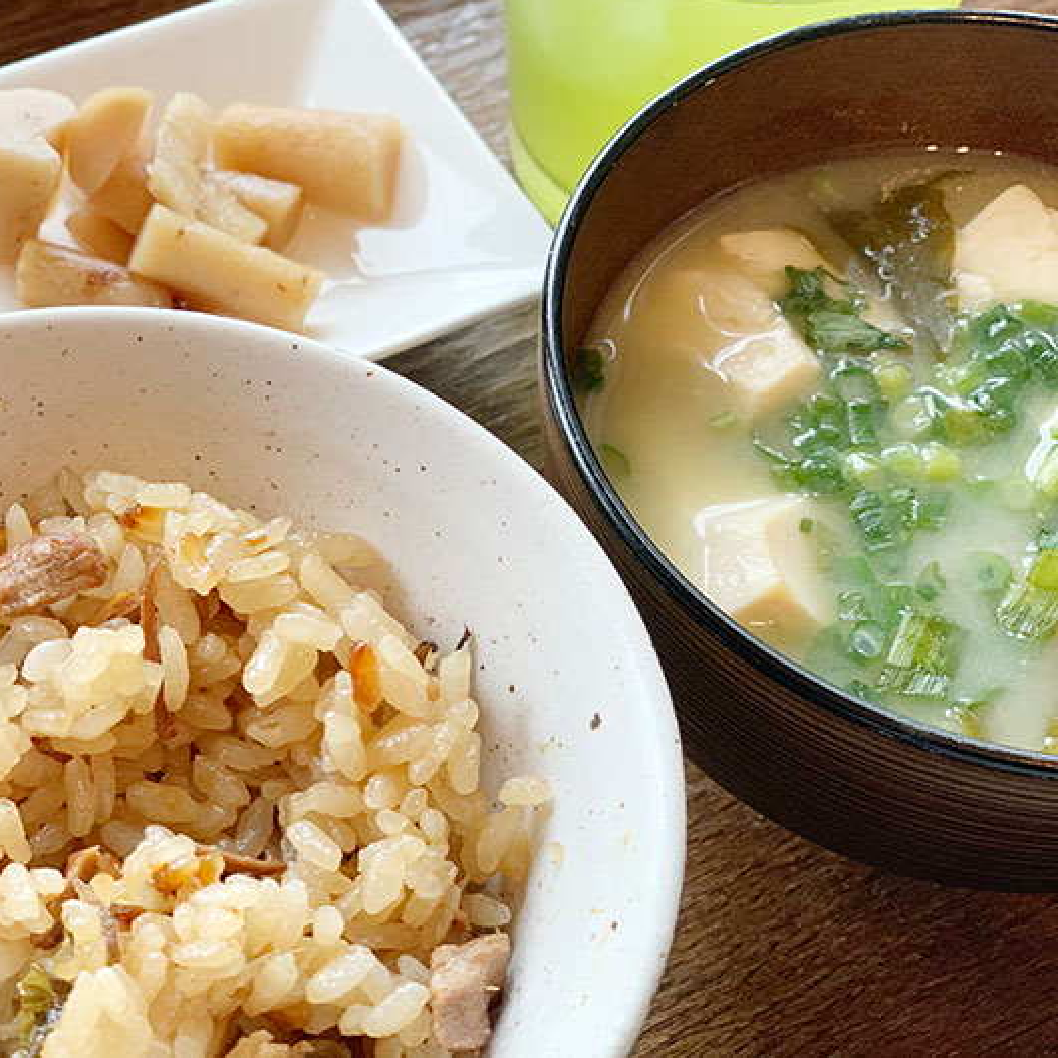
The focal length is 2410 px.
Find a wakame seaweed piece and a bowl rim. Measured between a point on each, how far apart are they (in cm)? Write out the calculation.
Wakame seaweed piece: pixel (910, 253), depth ≈ 33.1 cm
Bowl rim: pixel (424, 404), depth ≈ 26.9 cm
Gap in the image plane ≈ 7.3 cm
Depth gap = 33.1 - 26.9 = 6.2 cm
Total distance = √(gap in the image plane² + depth gap²) = √(7.3² + 6.2²) = 9.6 cm
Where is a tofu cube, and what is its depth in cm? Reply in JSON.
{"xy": [765, 567], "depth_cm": 29.3}
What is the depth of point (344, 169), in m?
0.385
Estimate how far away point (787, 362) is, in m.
0.313
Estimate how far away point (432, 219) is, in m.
0.386
